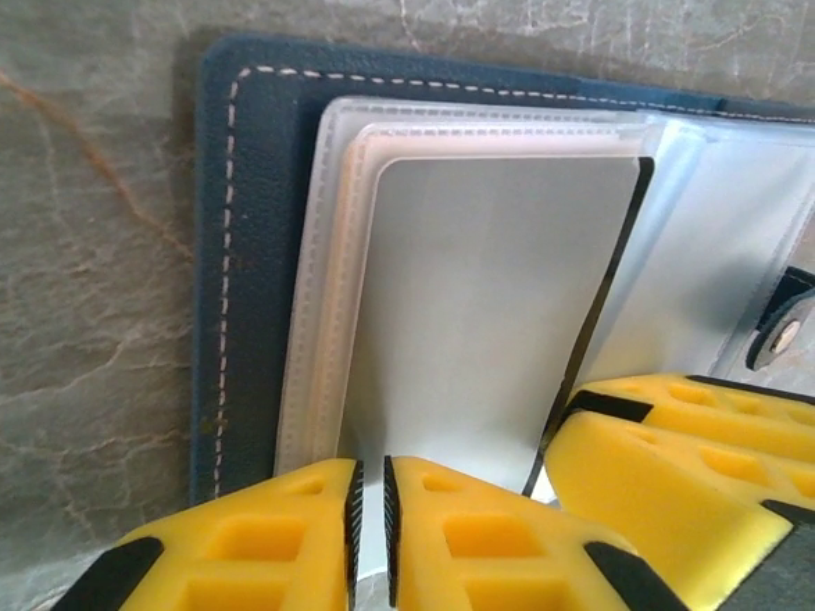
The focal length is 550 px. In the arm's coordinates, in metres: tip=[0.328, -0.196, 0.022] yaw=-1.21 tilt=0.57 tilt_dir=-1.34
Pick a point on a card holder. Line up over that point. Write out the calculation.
Card holder: at (243, 292)
Spot straight below the gripper: (361, 469)
Offset right in the image ≈ -0.015 m
Offset up in the image ≈ 0.040 m
Image right, in the arm's axes = (cos(yaw), sin(yaw)) = (cos(-1.21), sin(-1.21)) = (0.353, -0.936)
Image up, in the arm's axes = (-sin(yaw), cos(yaw)) = (0.936, 0.353)
Move = offset right × image right + offset up × image up = -0.015 × (0.353, -0.936) + 0.040 × (0.936, 0.353) = (0.032, 0.028) m
New position = tip + move = (0.328, -0.196) + (0.032, 0.028) = (0.360, -0.168) m
Distance to move = √(0.032² + 0.028²) = 0.043 m
Lined up before the move (within 0.02 m)? 0.043 ≥ 0.02, so no
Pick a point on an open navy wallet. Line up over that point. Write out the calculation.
Open navy wallet: at (249, 222)
Spot straight below the gripper: (361, 469)
Offset right in the image ≈ -0.013 m
Offset up in the image ≈ 0.049 m
Image right, in the arm's axes = (cos(yaw), sin(yaw)) = (cos(-1.21), sin(-1.21)) = (0.353, -0.936)
Image up, in the arm's axes = (-sin(yaw), cos(yaw)) = (0.936, 0.353)
Move = offset right × image right + offset up × image up = -0.013 × (0.353, -0.936) + 0.049 × (0.936, 0.353) = (0.041, 0.029) m
New position = tip + move = (0.328, -0.196) + (0.041, 0.029) = (0.369, -0.167) m
Distance to move = √(0.041² + 0.029²) = 0.050 m
Lined up before the move (within 0.02 m)? 0.050 ≥ 0.02, so no
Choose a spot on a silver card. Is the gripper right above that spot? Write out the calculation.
Silver card: at (496, 306)
Spot straight below the gripper: (361, 469)
Offset right in the image ≈ 0.027 m
Offset up in the image ≈ 0.025 m
Image right, in the arm's axes = (cos(yaw), sin(yaw)) = (cos(-1.21), sin(-1.21)) = (0.353, -0.936)
Image up, in the arm's axes = (-sin(yaw), cos(yaw)) = (0.936, 0.353)
Move = offset right × image right + offset up × image up = 0.027 × (0.353, -0.936) + 0.025 × (0.936, 0.353) = (0.033, -0.016) m
New position = tip + move = (0.328, -0.196) + (0.033, -0.016) = (0.361, -0.212) m
Distance to move = √(0.033² + (-0.016)²) = 0.037 m
Lined up (within 0.02 m)? 0.037 ≥ 0.02, so no
